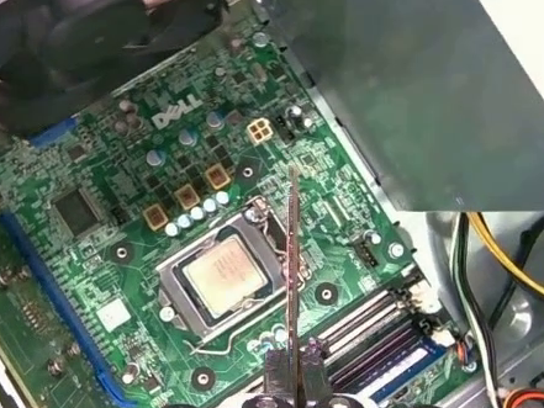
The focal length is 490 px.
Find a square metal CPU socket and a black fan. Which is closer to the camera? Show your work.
Square metal CPU socket: pixel (231, 265), depth ≈ 24.4 cm
Black fan: pixel (65, 21), depth ≈ 13.9 cm
Depths: 13.9 < 24.4
Answer: black fan
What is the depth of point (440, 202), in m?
0.21
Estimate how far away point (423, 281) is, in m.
0.25
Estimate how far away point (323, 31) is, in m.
0.22
